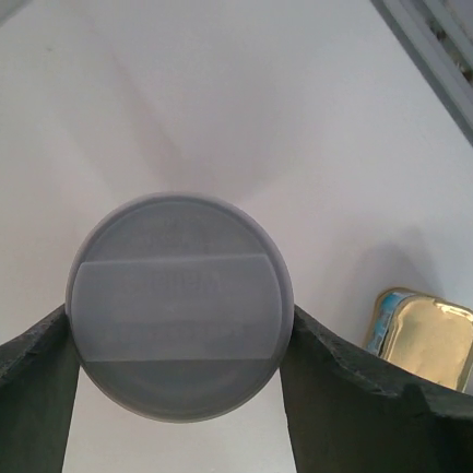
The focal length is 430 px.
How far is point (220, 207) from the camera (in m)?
0.118
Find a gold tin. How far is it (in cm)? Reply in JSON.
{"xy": [434, 338], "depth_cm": 25.5}
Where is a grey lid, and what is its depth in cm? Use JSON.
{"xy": [180, 300], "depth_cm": 11.9}
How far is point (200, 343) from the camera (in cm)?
12.0
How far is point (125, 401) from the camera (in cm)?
12.4
